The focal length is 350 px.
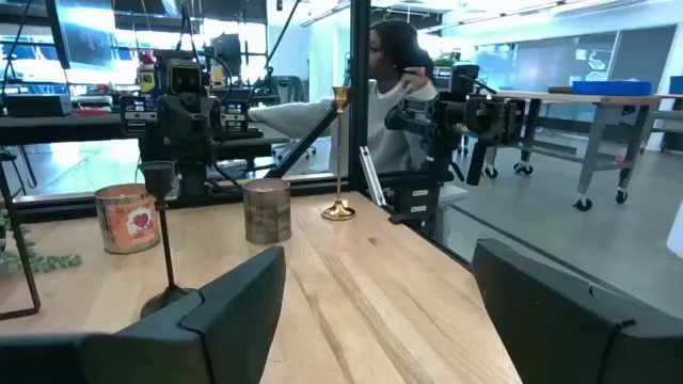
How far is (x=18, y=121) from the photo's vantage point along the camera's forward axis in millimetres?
862

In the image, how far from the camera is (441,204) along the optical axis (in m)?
1.011

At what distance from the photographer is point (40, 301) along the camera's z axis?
400 millimetres

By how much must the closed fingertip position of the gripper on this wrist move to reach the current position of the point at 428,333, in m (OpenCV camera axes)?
(0.080, 0.128, 0.258)

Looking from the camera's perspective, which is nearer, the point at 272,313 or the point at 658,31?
the point at 272,313

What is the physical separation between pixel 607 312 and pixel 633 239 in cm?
327.4

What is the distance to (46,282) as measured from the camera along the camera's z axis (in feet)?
1.430

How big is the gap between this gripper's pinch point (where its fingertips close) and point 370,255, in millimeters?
431

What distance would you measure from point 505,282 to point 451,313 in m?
0.345

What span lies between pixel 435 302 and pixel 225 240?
346 mm

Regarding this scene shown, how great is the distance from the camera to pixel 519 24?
15.188 feet

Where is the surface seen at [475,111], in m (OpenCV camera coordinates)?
(0.310, -0.200, 0.813)

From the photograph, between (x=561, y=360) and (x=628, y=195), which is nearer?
(x=561, y=360)

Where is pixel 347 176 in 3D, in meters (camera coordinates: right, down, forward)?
(0.008, -0.049, 0.869)

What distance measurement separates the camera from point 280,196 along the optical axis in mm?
547

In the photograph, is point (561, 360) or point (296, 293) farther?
point (296, 293)

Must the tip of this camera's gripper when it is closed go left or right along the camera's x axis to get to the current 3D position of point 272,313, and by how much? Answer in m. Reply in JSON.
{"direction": "left", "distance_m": 0.030}

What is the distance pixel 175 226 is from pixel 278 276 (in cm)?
59.1

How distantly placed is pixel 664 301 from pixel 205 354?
2567 millimetres

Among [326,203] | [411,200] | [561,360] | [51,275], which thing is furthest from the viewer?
[411,200]

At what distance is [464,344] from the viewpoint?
35.5 cm

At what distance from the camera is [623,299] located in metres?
0.068

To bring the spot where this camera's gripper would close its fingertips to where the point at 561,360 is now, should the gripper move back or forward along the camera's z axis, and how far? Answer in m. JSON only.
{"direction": "back", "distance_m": 0.040}

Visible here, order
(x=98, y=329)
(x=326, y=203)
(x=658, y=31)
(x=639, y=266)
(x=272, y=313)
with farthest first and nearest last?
(x=658, y=31), (x=639, y=266), (x=326, y=203), (x=98, y=329), (x=272, y=313)

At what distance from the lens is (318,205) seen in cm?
74.0

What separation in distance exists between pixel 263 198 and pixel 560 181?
4270 mm

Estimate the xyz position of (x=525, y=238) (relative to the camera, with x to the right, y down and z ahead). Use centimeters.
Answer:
(134.0, 31.2, 254.1)
